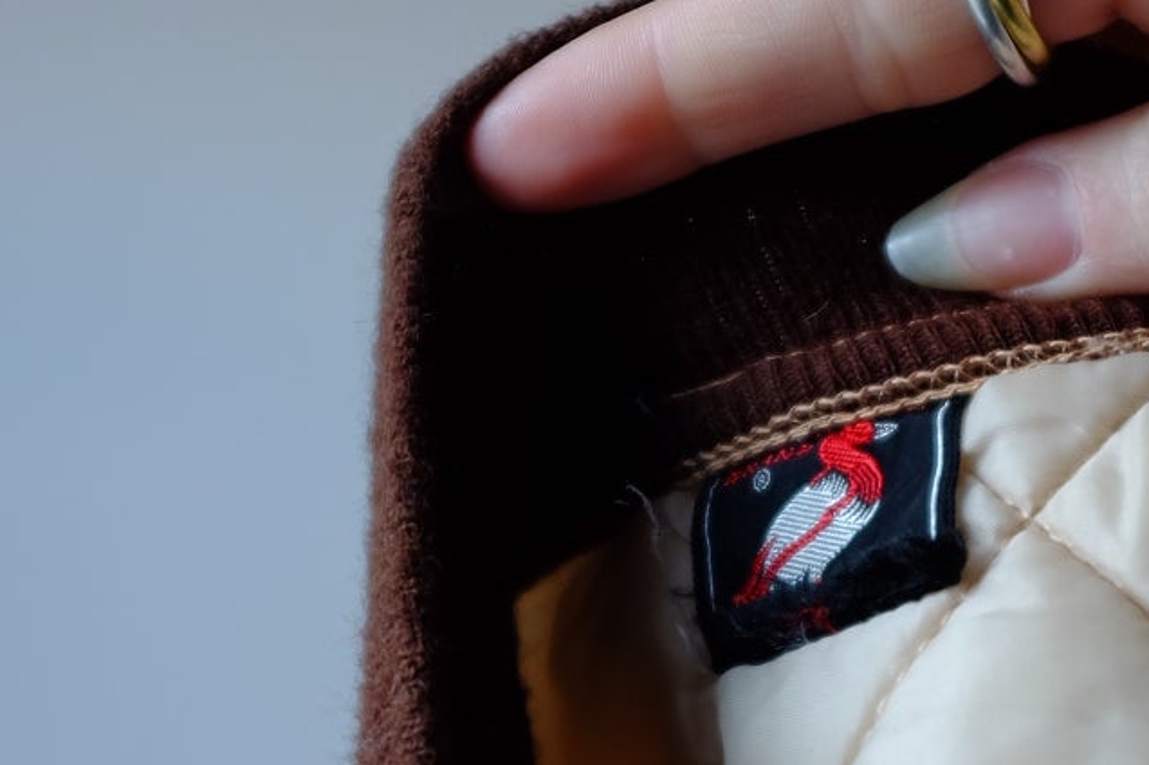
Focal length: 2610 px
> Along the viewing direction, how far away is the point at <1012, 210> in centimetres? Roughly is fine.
24 cm.
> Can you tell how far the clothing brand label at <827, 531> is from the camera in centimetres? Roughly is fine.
Close to 22 cm.
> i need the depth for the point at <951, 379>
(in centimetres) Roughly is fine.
It's 23 cm away.
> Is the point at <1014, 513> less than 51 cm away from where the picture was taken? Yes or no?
Yes
